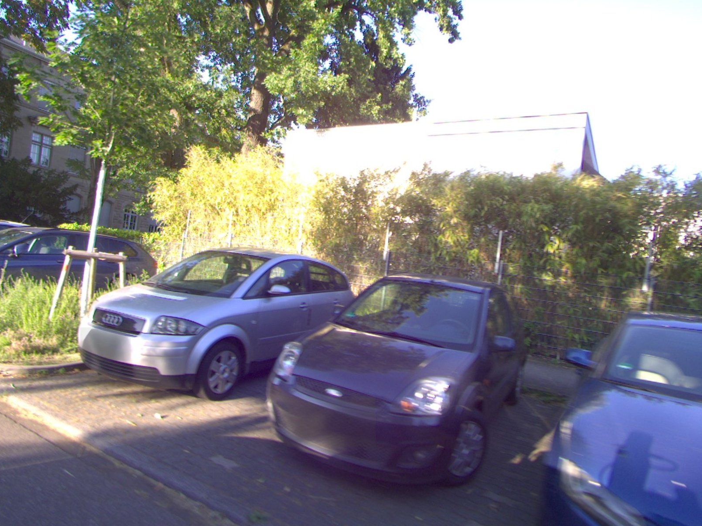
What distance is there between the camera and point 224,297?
4574 millimetres

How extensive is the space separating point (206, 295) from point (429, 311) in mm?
2278

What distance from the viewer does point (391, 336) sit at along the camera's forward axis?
12.2 feet

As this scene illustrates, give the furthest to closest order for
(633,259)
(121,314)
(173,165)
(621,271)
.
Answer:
1. (173,165)
2. (633,259)
3. (621,271)
4. (121,314)

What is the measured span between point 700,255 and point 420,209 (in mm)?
5037

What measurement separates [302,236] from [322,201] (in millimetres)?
1121

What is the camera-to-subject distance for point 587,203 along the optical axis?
7442mm

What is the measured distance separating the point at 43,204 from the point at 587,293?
37.1 m

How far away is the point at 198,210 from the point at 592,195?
10513 millimetres

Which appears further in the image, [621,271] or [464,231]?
[464,231]

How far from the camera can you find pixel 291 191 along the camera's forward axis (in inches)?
450

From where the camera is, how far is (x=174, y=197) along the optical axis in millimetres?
13658

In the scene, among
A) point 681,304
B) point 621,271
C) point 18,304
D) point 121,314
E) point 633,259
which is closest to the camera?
point 121,314

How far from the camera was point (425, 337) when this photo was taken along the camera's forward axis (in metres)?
3.65

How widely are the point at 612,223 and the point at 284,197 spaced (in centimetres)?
742

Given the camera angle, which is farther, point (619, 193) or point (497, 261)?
point (497, 261)

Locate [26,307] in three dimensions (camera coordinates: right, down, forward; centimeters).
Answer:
(-406, 54, 563)

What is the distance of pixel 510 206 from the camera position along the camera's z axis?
324 inches

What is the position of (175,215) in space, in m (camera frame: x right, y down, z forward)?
(-5.27, -1.36, 13.37)

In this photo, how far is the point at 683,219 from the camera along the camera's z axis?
22.3 ft

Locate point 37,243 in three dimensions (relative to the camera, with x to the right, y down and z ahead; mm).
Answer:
(-6716, -401, 9641)

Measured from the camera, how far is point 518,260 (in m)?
8.53
